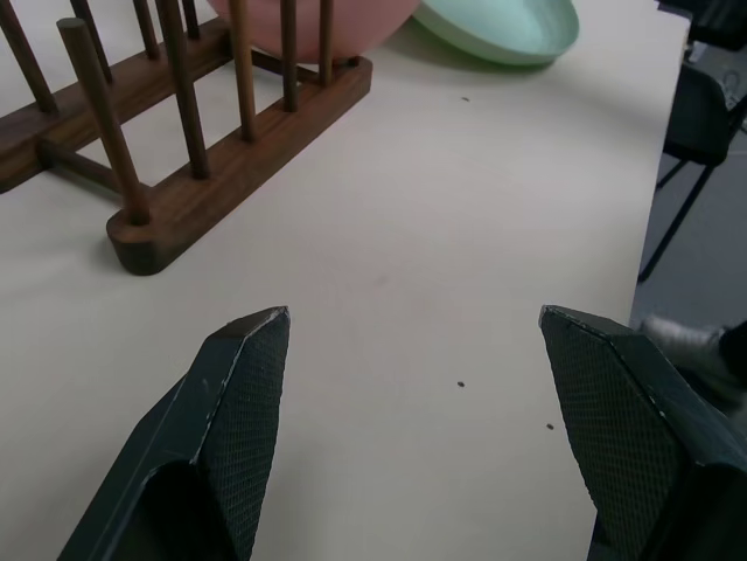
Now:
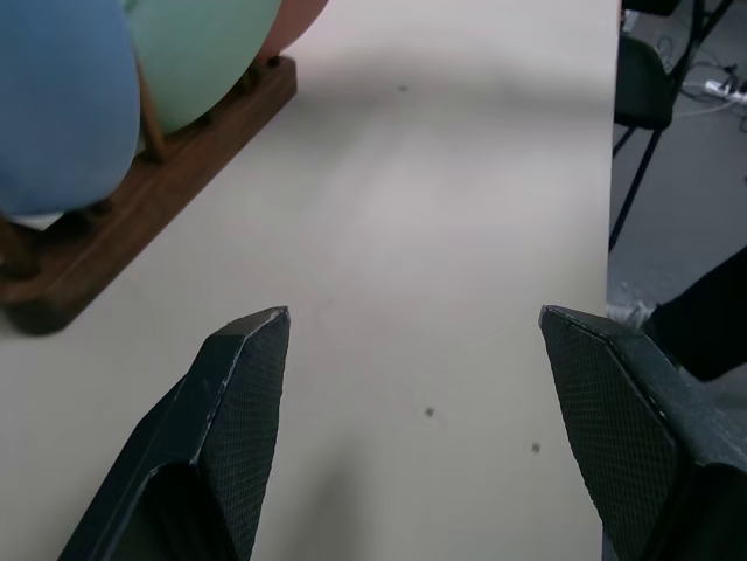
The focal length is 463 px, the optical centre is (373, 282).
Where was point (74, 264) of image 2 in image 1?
[177, 218]
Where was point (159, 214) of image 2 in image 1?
[244, 186]
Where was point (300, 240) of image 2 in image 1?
[363, 224]
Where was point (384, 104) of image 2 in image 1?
[448, 112]
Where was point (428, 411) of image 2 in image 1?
[459, 384]
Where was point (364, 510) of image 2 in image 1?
[399, 452]
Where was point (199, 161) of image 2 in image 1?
[282, 144]
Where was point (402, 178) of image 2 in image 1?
[457, 181]
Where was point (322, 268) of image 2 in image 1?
[380, 251]
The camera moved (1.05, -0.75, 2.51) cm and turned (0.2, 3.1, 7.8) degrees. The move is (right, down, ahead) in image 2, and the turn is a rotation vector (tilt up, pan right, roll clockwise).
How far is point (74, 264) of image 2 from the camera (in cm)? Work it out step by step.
Same point in image 1: (177, 218)
Lens distortion: small
Corrected for the turn = (177, 218) rotated by (-0.2, -3.1, -7.8) degrees = (140, 248)
Disparity in x = 140 − 74 = 66 px
Pixels from centre = 140 − 373 = -233 px
Depth = (focal length × move right − pixels from centre × move ahead) ÷ disparity = (463 × 1.05 − (-233) × 2.51) ÷ 66 = (486.15 − (-584.83)) ÷ 66 = 1070.98 ÷ 66 = 16.2 cm
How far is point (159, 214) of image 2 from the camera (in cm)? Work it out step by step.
Same point in image 1: (244, 186)
Lens distortion: small
Corrected for the turn = (244, 186) rotated by (-0.2, -3.1, -7.8) degrees = (205, 206)
Disparity in x = 205 − 159 = 46 px
Pixels from centre = 205 − 373 = -168 px
Depth = (focal length × move right − pixels from centre × move ahead) ÷ disparity = (463 × 1.05 − (-168) × 2.51) ÷ 46 = (486.15 − (-421.68)) ÷ 46 = 907.83 ÷ 46 = 19.7 cm
